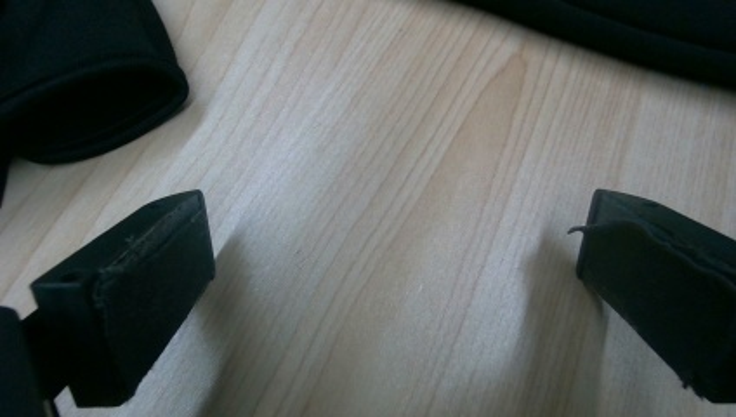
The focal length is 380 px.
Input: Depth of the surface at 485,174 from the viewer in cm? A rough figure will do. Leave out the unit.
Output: 11
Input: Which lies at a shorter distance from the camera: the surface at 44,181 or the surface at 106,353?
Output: surface at 106,353
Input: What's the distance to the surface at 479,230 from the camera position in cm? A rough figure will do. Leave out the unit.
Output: 10
